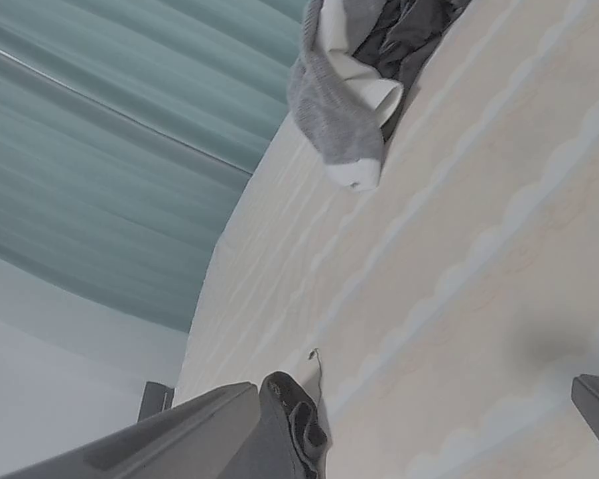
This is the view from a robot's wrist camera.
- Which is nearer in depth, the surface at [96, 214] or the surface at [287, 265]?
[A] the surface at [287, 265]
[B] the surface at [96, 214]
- A
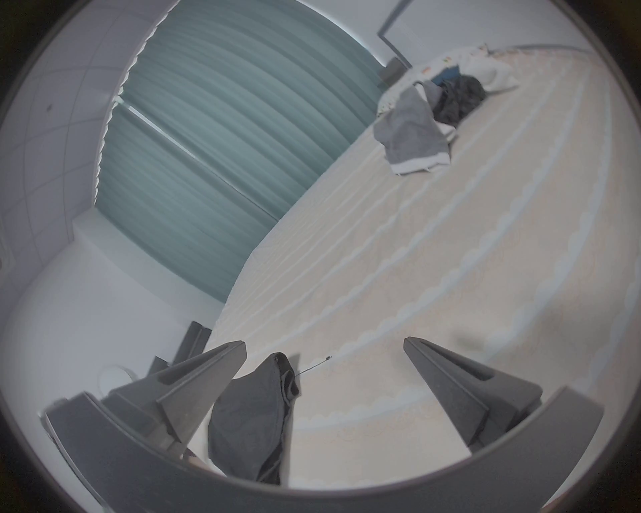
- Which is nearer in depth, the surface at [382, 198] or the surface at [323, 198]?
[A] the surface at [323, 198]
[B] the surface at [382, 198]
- B
